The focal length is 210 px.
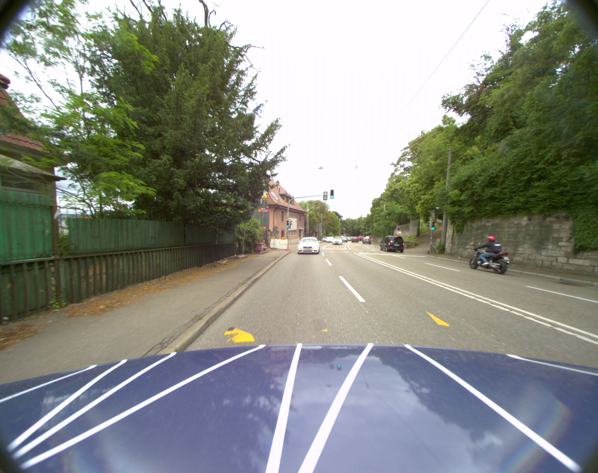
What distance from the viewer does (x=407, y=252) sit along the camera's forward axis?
71.8ft

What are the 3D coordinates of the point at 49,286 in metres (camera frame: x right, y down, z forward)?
(-4.35, 0.83, 3.65)

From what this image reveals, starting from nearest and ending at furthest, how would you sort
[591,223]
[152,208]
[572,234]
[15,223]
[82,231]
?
1. [15,223]
2. [82,231]
3. [152,208]
4. [591,223]
5. [572,234]

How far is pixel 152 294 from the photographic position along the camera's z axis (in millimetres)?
5330

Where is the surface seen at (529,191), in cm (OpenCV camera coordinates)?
(1159, -237, 1061)

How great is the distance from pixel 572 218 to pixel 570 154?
2.75 m

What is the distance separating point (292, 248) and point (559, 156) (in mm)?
20529

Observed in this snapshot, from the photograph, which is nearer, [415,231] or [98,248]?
[98,248]

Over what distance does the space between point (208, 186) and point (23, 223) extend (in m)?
4.03

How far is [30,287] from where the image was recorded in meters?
3.39

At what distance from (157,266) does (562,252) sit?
16.7m

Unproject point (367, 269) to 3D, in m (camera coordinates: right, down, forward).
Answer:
(3.12, 1.40, 9.74)

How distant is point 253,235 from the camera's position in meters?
15.1

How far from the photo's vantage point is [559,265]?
9.69 m

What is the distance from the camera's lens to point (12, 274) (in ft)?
10.3

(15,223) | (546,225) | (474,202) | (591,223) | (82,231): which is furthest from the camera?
(474,202)

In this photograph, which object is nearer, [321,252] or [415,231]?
[321,252]

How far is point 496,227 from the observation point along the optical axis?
525 inches

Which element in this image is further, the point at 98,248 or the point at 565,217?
the point at 565,217

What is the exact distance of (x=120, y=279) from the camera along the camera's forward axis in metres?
5.05

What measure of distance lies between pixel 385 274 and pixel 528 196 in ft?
31.4

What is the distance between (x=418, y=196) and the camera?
28933 millimetres

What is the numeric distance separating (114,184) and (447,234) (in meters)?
21.9
